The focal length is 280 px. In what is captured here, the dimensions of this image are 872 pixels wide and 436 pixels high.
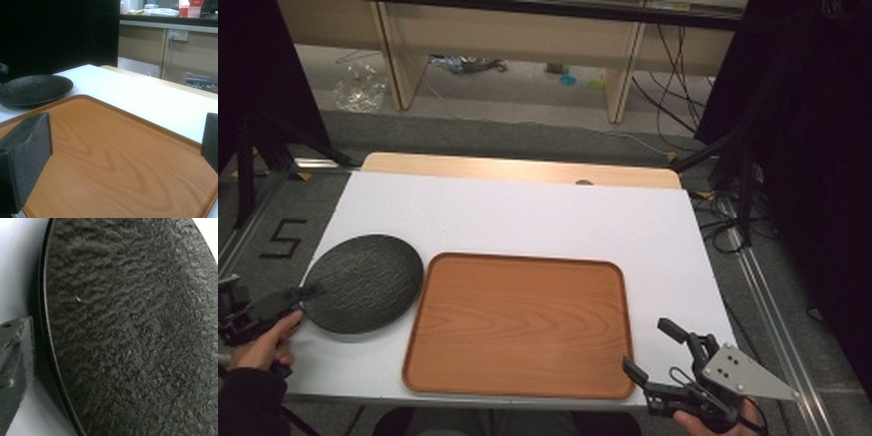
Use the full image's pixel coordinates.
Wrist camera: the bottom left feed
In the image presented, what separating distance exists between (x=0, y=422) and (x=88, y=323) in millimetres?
66

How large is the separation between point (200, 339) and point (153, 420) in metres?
0.086

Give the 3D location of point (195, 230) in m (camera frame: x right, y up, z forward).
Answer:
(0.072, 0.081, 0.226)

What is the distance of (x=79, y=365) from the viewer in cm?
11.7

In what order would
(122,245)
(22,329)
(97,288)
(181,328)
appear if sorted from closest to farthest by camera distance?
(22,329) → (97,288) → (122,245) → (181,328)

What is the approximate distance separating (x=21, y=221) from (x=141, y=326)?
0.085 m

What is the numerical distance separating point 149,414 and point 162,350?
42 millimetres

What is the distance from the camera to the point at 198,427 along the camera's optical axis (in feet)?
0.600

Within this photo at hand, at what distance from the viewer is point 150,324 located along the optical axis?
0.562ft

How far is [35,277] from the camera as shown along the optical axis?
0.131 meters

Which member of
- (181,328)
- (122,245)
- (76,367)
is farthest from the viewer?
(181,328)

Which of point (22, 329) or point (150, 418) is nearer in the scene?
point (22, 329)

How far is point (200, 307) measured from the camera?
0.221m

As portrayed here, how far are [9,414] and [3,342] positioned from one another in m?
0.020

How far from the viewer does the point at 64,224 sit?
0.120 metres

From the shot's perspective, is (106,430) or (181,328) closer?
(106,430)

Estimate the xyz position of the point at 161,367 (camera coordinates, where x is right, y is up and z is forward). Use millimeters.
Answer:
(32, -25, 169)

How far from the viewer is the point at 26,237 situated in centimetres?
13.2

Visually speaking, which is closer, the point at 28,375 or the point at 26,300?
the point at 28,375

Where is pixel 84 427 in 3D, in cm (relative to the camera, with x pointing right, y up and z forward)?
(-0.9, -3.9, 11.0)

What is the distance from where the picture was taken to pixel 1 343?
7.3 centimetres

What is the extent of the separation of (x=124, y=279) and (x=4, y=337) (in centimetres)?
9.6

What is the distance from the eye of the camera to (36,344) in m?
0.106
